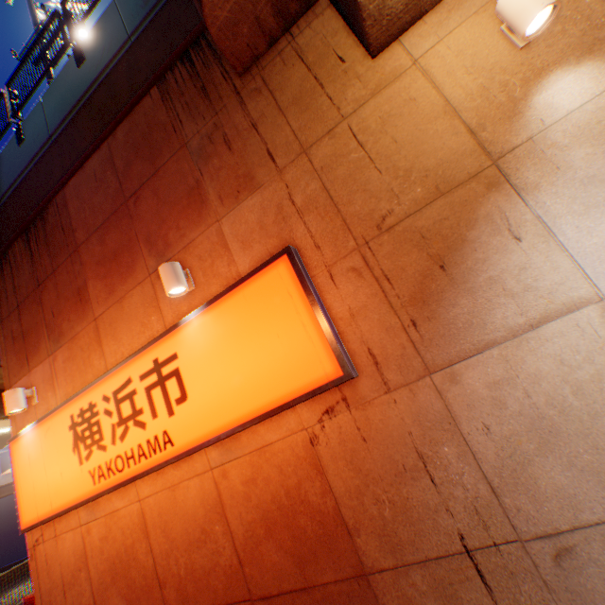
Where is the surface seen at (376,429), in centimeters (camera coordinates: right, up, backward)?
(77, -132, -313)

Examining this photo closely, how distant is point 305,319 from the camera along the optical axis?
3.38 metres

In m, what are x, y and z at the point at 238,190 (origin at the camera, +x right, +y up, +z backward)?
(-0.89, 1.56, -4.21)

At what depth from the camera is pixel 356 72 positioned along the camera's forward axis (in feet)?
11.8

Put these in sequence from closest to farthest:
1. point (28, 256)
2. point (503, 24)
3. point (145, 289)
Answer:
1. point (503, 24)
2. point (145, 289)
3. point (28, 256)

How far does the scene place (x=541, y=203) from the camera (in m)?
2.71

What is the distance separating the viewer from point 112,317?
5.11m

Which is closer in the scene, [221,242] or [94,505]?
[221,242]

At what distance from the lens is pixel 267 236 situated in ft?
12.9

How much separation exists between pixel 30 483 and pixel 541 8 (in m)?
9.22

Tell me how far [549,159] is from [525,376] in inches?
76.9

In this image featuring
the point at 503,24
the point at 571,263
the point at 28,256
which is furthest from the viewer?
the point at 28,256

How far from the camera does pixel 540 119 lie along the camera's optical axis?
9.11ft

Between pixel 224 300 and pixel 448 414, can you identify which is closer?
pixel 448 414

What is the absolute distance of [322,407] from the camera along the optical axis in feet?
11.1

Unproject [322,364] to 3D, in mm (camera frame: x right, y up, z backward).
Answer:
(218, -663, -3240)

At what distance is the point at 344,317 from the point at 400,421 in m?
1.20

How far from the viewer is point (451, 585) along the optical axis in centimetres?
273

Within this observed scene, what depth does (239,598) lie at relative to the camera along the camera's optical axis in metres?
3.61

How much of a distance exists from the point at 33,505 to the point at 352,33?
8.73 metres

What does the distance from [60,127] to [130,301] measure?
15.7 ft

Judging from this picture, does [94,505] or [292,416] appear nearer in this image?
[292,416]

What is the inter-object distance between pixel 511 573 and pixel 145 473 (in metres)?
4.28
